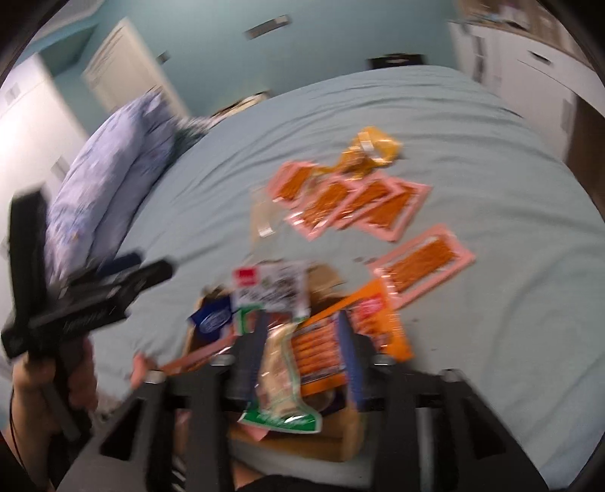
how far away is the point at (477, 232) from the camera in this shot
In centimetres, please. About 21.7 centimetres
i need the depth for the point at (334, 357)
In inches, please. About 5.5 inches
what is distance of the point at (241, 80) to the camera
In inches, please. About 64.6 inches
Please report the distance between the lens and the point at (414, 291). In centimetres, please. About 21.5 centimetres
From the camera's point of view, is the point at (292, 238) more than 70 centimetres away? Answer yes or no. No
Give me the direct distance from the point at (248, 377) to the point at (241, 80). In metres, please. About 2.353 metres
